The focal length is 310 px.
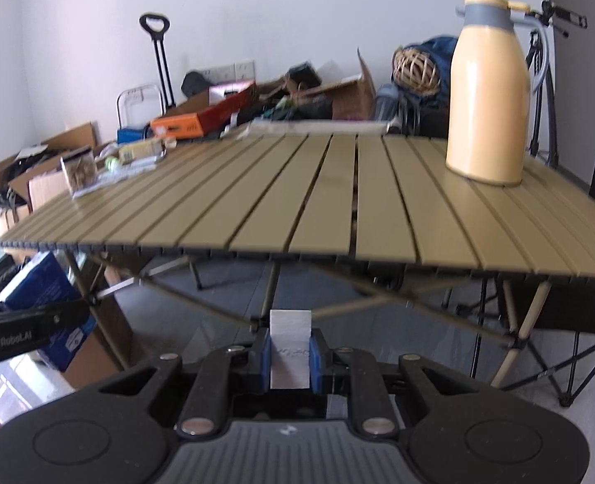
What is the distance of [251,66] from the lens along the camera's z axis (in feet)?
3.819

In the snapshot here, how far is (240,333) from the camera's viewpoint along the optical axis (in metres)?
0.843

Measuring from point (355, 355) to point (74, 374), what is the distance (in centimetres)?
88.2

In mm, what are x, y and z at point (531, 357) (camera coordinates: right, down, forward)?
(664, 311, 635)

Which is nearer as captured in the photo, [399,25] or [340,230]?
[340,230]

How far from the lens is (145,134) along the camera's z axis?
0.907 m

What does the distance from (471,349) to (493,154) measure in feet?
1.847

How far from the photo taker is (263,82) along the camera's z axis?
119.3 cm

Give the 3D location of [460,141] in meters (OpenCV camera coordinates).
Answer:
(0.257, -0.162, 0.421)

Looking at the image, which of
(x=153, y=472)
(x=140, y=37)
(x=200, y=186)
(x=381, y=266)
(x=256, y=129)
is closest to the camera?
(x=153, y=472)

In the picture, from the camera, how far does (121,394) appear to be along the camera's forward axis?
0.065 meters

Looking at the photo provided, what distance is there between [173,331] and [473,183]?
2.855 feet

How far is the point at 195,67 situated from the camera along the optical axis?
118.3 centimetres

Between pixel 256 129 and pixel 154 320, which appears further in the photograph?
pixel 154 320

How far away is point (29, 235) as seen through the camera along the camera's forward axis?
395 millimetres

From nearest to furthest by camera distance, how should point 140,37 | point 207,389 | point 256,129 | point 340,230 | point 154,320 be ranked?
point 207,389
point 340,230
point 256,129
point 154,320
point 140,37

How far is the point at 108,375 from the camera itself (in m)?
0.656

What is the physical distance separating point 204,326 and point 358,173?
0.666 m

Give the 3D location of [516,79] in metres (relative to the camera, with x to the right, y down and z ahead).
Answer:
(0.319, -0.244, 0.317)

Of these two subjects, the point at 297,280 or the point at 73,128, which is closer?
the point at 297,280

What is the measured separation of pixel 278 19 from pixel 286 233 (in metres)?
1.177

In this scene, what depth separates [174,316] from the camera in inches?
36.15

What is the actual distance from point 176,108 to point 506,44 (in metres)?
1.003
